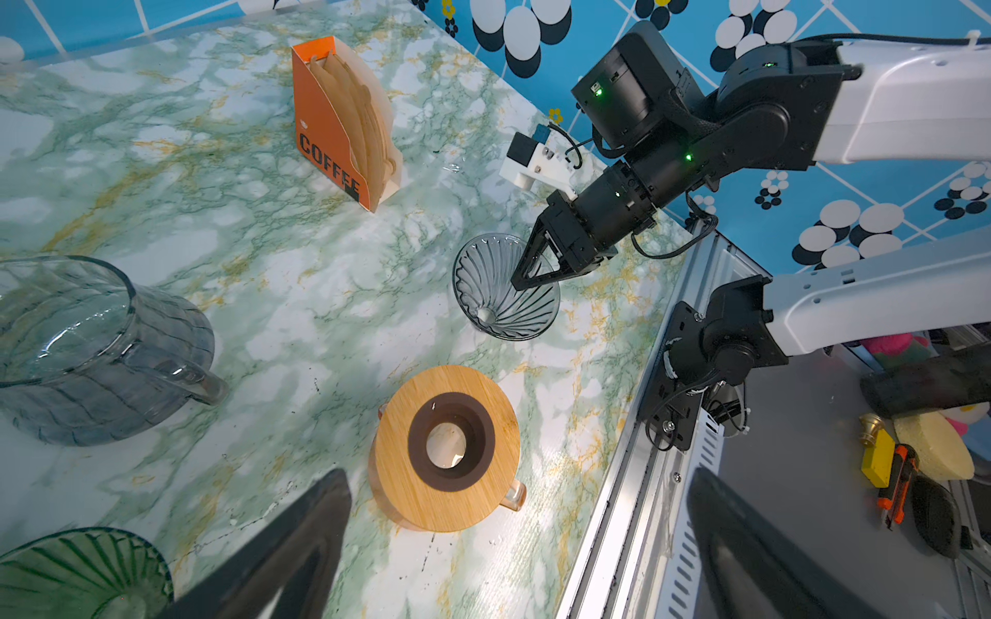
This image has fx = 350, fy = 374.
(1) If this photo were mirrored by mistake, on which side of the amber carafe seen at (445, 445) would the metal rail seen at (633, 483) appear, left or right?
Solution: left
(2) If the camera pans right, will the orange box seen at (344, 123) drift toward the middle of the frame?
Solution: no
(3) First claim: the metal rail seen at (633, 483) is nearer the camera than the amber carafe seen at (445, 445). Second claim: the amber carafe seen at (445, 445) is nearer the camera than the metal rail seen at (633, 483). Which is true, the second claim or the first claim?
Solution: the second claim
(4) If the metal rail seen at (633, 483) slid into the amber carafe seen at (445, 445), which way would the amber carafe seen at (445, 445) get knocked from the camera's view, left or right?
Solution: left
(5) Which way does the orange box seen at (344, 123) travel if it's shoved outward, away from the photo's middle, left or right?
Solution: left
